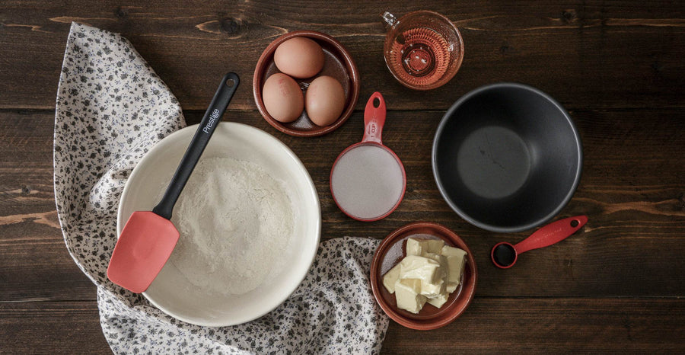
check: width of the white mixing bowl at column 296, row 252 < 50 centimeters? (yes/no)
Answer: yes
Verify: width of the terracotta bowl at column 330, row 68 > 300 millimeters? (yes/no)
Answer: no
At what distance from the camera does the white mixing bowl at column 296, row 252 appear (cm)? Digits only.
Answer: 58.9
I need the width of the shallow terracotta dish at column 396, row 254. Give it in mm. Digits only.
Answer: 128
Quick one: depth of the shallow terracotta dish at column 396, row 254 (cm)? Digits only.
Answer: 64.9
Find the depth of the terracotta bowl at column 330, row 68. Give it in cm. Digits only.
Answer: 64.5
